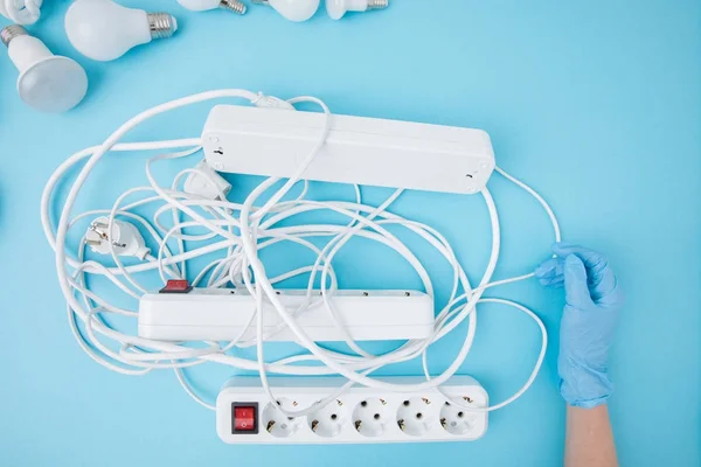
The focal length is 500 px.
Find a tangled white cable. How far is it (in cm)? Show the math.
Location: (248, 265)
Edge pixels: (44, 230), (542, 325)
Span in the image = √((542 − 44)² + (325 − 230)²) = 507 px
True span ≈ 50.9 cm
Depth = focal length × true span ÷ span in the image = 500 × 50.9 ÷ 507 = 50.2 cm
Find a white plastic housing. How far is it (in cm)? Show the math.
Location: (314, 321)
Edge pixels: (139, 316), (431, 314)
Span in the image = √((431 − 139)² + (316 − 314)²) = 292 px
True span ≈ 27.6 cm
Depth = focal length × true span ÷ span in the image = 500 × 27.6 ÷ 292 = 47.3 cm
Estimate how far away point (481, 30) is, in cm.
54.0
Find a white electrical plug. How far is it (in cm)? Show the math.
Location: (116, 238)
Edge pixels: (88, 230), (150, 250)
Span in the image = √((150 − 88)² + (250 − 230)²) = 65 px
True span ≈ 6.3 cm
Depth = focal length × true span ÷ span in the image = 500 × 6.3 ÷ 65 = 48.5 cm
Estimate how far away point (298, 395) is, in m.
0.523
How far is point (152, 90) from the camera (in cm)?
51.4
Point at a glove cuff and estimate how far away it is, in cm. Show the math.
Location: (585, 389)
Edge pixels: (560, 388), (612, 389)
Span in the image = √((612 − 560)² + (389 − 388)²) = 52 px
True span ≈ 5.6 cm
Depth = focal length × true span ÷ span in the image = 500 × 5.6 ÷ 52 = 53.8 cm
